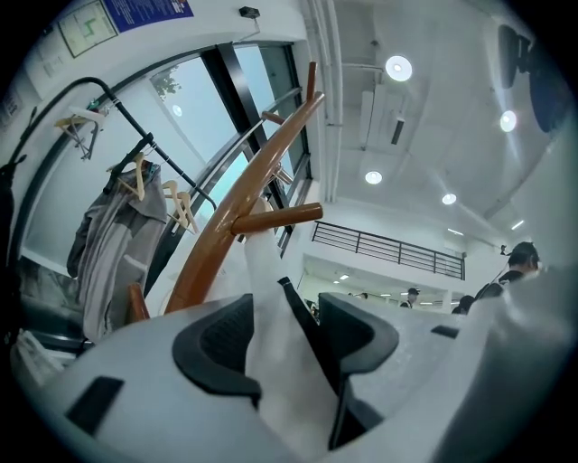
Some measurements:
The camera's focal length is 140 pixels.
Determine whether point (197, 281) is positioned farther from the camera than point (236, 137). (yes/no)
No

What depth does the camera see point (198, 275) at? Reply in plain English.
From the lens, point (198, 275) is about 4.2 in away.

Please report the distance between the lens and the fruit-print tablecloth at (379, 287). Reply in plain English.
I can't find the fruit-print tablecloth in this picture.

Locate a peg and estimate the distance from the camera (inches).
(275, 216), 5.1 in

